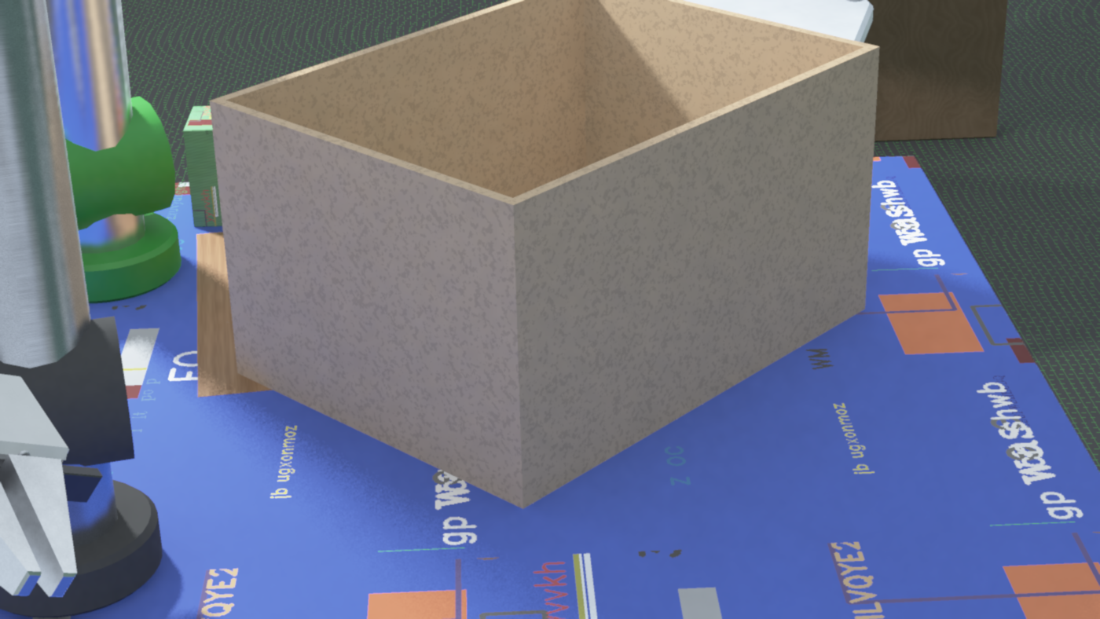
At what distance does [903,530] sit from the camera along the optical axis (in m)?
1.26

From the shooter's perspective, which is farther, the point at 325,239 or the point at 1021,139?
the point at 1021,139

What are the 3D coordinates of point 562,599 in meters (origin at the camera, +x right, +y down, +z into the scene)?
(0.008, 0.180, 1.200)

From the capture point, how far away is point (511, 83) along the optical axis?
5.269 ft

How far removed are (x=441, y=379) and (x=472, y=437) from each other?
0.147 feet

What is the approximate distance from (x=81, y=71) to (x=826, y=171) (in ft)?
1.93

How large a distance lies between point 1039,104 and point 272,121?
2657 mm

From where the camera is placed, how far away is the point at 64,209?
1.15 metres

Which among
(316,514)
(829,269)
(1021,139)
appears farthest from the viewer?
(1021,139)

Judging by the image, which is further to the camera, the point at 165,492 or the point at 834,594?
the point at 165,492

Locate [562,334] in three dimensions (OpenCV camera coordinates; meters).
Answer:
(0.009, 0.016, 1.274)

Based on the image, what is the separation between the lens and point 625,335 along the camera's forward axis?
132.6 cm

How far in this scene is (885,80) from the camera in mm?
3514

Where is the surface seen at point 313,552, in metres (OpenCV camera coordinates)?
(-0.153, 0.157, 1.254)

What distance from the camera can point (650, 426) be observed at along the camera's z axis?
1380 millimetres

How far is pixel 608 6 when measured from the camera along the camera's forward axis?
1.63 metres

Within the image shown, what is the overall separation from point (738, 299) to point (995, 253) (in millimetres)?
1795

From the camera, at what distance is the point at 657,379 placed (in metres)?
1.37

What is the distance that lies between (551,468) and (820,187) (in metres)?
0.32

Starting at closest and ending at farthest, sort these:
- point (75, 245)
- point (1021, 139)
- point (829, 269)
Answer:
point (75, 245), point (829, 269), point (1021, 139)

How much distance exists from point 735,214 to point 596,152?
1.091ft

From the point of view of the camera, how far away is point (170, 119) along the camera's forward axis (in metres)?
3.76

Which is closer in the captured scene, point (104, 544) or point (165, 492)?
point (104, 544)
